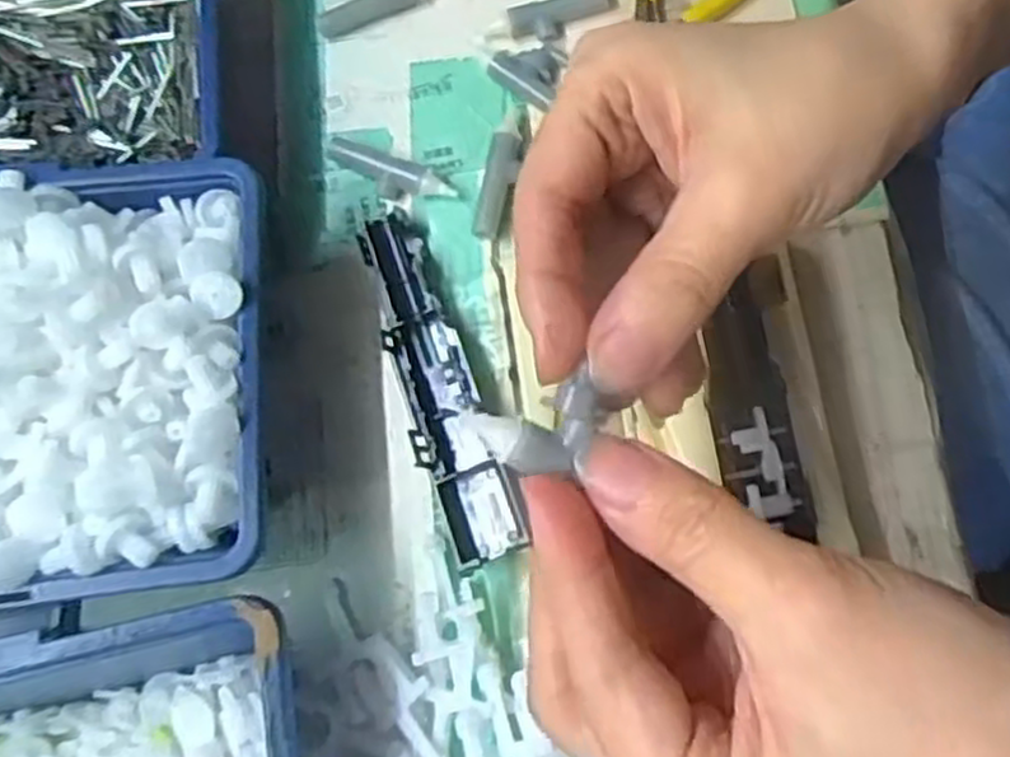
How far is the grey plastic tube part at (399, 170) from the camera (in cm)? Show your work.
Opposite edges: (325, 145), (457, 195)
Actual size ≈ 4.9 cm
Size in pixels = √((457 − 325)² + (195 − 145)²) = 141 px
Focal length ≈ 900 px
Depth = focal length × actual size ÷ size in pixels = 900 × 4.9 ÷ 141 = 31.3 cm
